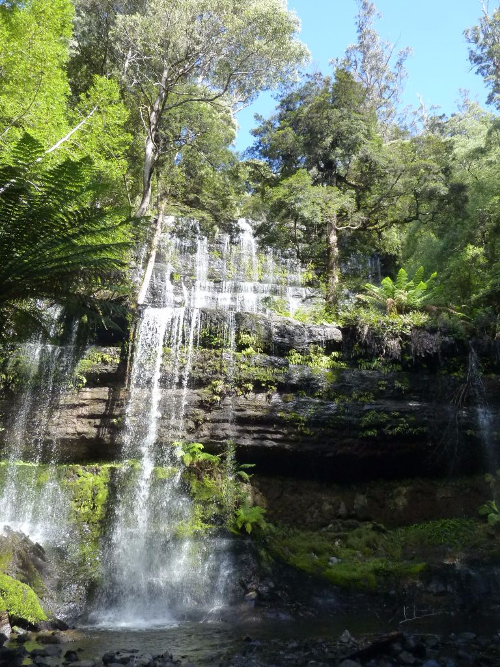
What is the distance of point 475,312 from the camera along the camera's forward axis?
11.6 meters

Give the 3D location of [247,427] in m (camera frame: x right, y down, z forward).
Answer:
(-0.05, 2.10, 10.39)

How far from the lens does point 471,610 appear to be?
771cm

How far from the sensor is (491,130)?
15.4 m

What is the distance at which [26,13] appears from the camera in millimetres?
10664

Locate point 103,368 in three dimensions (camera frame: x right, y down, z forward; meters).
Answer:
(-3.31, 0.79, 10.57)

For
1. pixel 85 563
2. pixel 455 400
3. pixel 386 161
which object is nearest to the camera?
pixel 85 563

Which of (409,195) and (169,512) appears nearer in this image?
(169,512)

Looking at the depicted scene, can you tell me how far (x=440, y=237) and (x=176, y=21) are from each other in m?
11.1

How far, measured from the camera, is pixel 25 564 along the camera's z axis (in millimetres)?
7273

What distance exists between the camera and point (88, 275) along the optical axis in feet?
18.4

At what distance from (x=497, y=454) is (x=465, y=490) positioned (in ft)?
3.61

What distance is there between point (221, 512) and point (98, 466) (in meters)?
2.88

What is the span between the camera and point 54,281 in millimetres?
5246

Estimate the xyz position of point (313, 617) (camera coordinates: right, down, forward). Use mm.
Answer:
(1024, 4575, 7523)

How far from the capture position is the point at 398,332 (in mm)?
11180

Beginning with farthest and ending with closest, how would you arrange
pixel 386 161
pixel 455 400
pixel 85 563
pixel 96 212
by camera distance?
pixel 386 161, pixel 455 400, pixel 85 563, pixel 96 212

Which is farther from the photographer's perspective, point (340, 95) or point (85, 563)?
point (340, 95)

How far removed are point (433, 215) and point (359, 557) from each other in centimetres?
1087

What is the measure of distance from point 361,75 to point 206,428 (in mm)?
36292

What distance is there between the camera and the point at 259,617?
7289 millimetres

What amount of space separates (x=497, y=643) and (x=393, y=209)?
12.8m

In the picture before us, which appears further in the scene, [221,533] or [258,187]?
[258,187]
